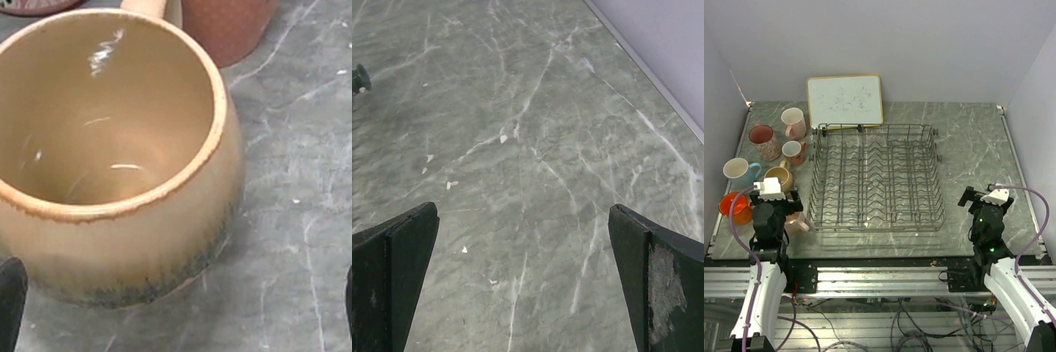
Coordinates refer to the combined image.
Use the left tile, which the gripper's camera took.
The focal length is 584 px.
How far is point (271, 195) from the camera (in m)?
0.271
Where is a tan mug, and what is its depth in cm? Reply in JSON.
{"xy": [101, 150], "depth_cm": 25.5}
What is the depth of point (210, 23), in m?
0.272
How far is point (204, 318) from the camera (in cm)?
24.2
